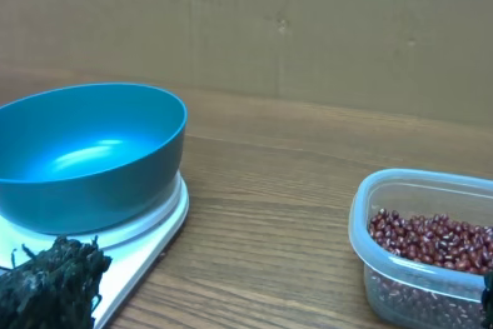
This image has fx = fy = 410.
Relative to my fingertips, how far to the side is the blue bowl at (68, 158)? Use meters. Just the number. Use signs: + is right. -0.221
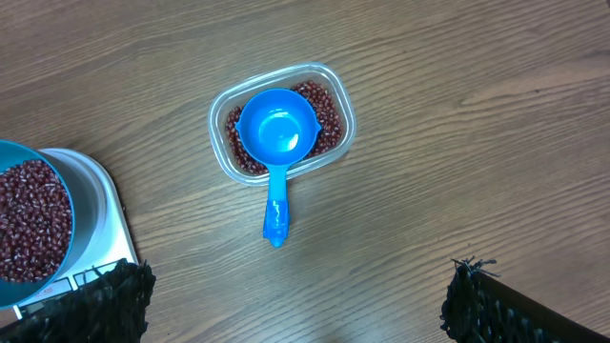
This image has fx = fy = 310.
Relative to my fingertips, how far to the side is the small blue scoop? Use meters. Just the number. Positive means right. -0.031
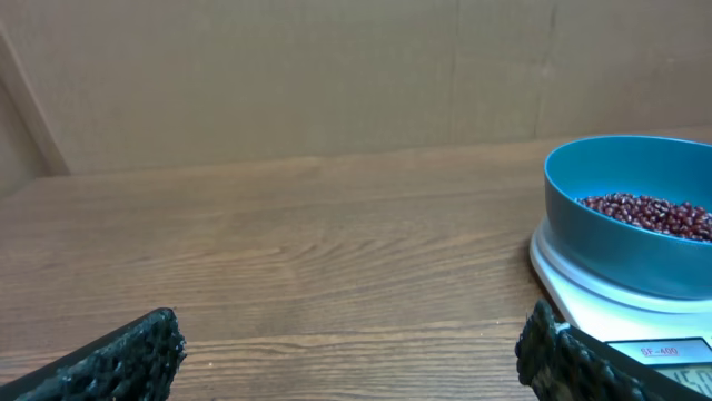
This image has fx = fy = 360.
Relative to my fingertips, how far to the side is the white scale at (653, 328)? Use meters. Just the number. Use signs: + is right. 0.211
